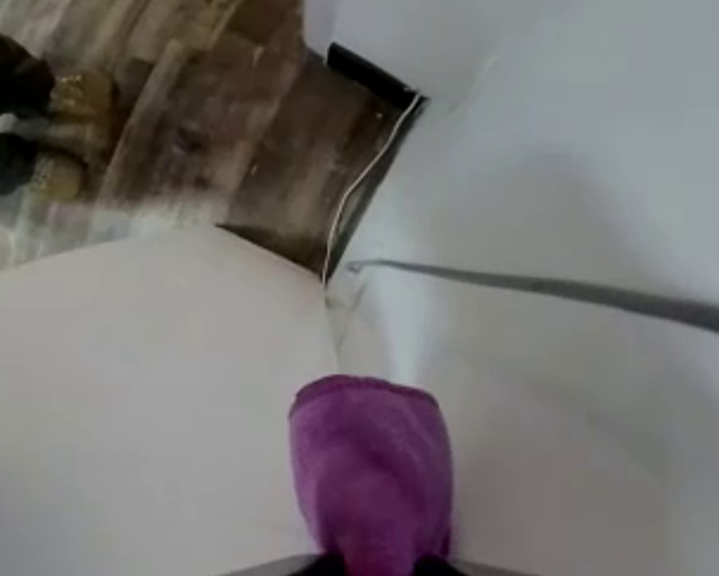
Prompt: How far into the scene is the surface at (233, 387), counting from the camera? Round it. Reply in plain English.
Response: The surface at (233, 387) is at a depth of 21 cm.

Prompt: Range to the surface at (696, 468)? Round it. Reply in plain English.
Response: The estimated depth of the surface at (696, 468) from the camera is 6 cm.

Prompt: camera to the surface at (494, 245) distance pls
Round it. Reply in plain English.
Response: Relative to the camera, the surface at (494, 245) sits at a depth of 21 cm.

